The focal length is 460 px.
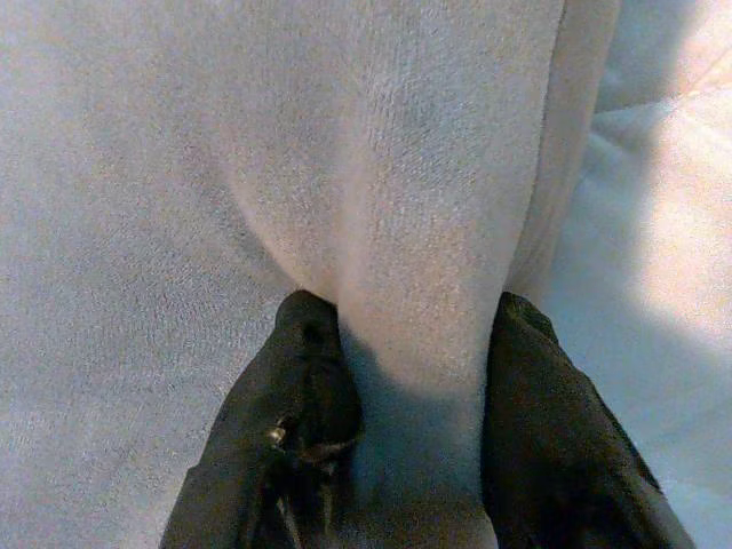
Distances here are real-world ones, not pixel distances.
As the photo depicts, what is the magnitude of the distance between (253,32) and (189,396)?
2.96 inches

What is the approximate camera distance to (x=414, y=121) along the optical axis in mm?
62

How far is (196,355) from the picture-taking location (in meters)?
0.103

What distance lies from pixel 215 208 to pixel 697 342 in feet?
0.377

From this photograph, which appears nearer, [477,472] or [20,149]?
[477,472]

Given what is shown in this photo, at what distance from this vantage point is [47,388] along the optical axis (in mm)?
106

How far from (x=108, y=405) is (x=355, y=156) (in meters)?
0.083

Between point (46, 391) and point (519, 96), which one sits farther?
point (46, 391)

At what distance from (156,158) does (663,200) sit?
4.76 inches

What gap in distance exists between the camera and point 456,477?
7.3cm

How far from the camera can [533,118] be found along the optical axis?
0.065 m

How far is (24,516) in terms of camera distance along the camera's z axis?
4.05 inches

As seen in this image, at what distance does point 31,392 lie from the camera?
0.349 feet

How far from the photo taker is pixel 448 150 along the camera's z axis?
0.202 ft

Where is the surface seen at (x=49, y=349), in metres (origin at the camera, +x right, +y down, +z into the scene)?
(-0.073, 0.018, 0.106)

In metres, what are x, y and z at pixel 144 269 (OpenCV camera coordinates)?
(-0.049, -0.001, 0.101)

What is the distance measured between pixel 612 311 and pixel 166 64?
115mm

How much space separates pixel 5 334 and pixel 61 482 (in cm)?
3.6

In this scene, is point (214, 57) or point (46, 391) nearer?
point (214, 57)

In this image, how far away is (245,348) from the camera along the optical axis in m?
0.101

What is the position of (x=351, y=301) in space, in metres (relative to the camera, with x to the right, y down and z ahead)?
(-0.002, 0.005, 0.073)
